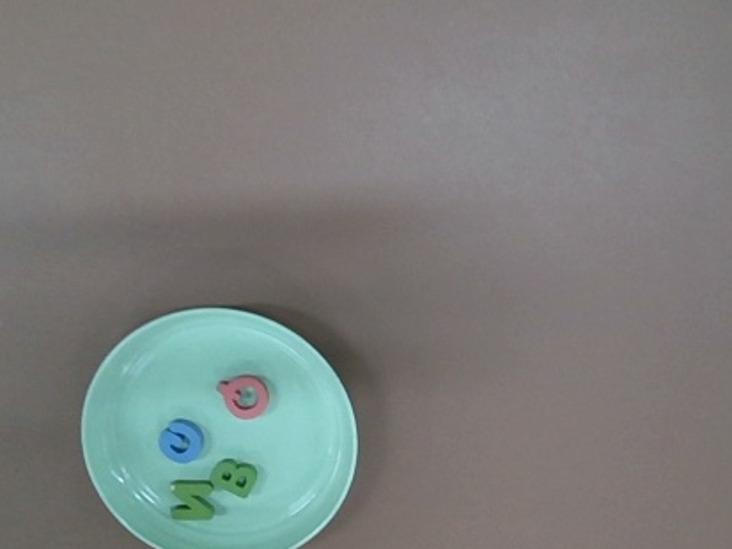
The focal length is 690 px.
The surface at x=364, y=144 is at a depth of 479 mm.
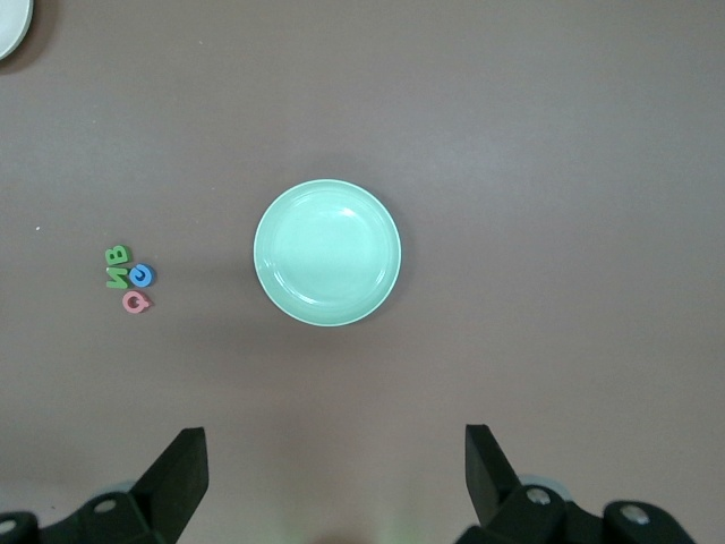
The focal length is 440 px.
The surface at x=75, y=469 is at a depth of 688 mm.
